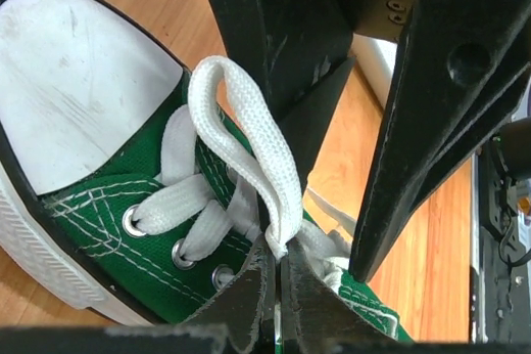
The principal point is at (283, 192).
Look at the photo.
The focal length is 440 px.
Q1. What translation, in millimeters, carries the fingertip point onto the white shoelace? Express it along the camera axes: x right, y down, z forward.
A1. (-3, -21, -29)

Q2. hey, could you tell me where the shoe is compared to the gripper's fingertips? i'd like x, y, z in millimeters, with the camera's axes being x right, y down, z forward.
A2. (-46, -22, -27)

